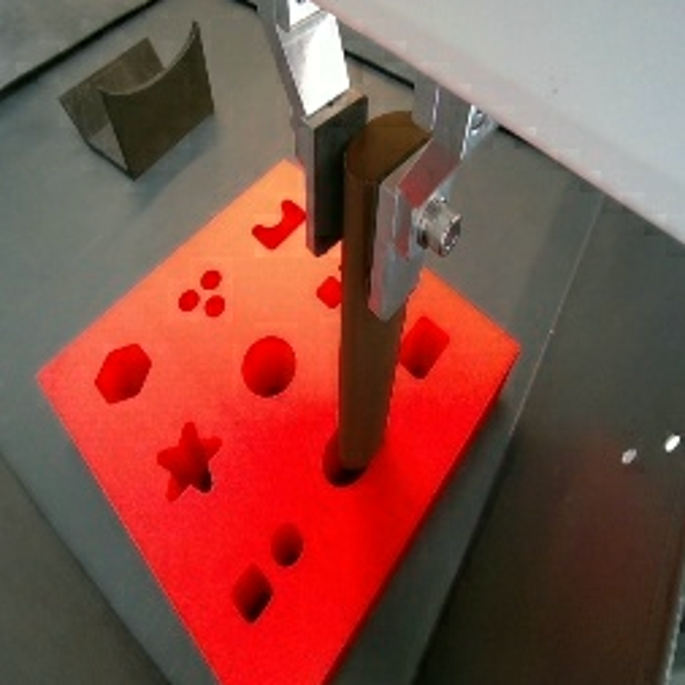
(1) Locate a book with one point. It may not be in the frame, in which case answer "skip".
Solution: skip
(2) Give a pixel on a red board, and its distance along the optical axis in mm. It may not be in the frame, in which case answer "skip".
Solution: (404, 458), 249 millimeters
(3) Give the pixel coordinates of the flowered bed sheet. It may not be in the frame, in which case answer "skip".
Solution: skip
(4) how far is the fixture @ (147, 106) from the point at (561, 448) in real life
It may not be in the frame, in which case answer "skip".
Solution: Around 430 millimeters
